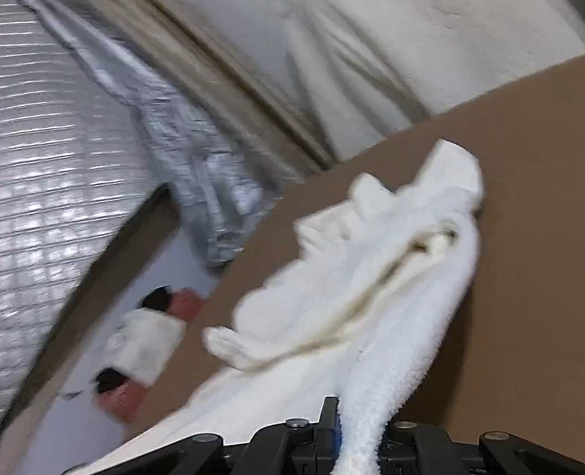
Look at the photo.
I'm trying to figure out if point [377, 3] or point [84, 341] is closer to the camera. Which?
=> Point [377, 3].
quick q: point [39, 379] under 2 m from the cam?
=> Yes.
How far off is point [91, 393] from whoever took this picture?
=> 1.155 m.
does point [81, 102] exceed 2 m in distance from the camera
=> No.
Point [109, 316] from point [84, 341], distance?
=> 0.122 m.
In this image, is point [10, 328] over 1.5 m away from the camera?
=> No.
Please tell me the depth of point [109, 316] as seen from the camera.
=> 1.293 m.
